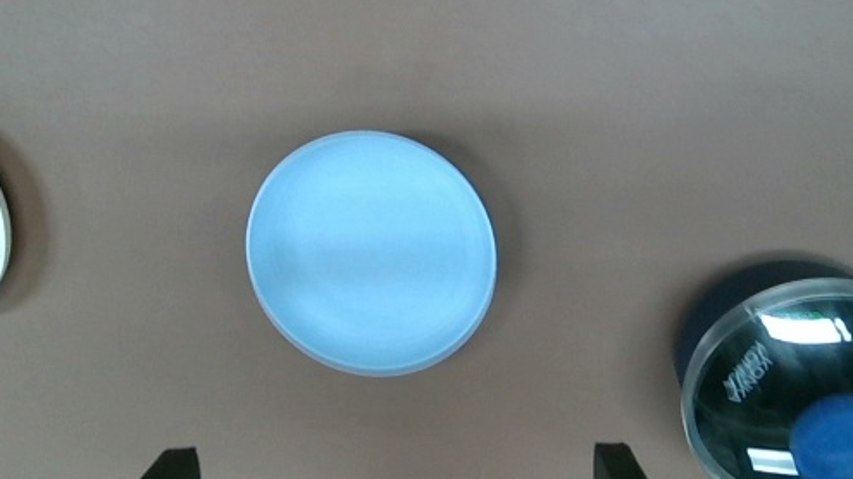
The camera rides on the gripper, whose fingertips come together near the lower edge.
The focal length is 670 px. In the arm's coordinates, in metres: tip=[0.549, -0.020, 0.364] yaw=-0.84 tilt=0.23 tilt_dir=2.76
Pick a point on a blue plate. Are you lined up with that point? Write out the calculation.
Blue plate: pixel (371, 238)
Where the gripper would land: (519, 191)
Gap right in the image ≈ -0.117 m
Gap up in the image ≈ -0.041 m
Image right, in the arm's axes = (cos(yaw), sin(yaw)) = (cos(-0.84), sin(-0.84)) = (0.667, -0.745)
Image up, in the arm's axes = (-sin(yaw), cos(yaw)) = (0.745, 0.667)
Move = gap right × image right + gap up × image up = -0.117 × (0.667, -0.745) + (-0.041) × (0.745, 0.667) = (-0.109, 0.060) m
New position = tip + move = (0.549, -0.020) + (-0.109, 0.060) = (0.440, 0.040) m
Distance to move = √((-0.109)² + 0.060²) = 0.124 m
Lined up (within 0.02 m)? 0.124 ≥ 0.02, so no
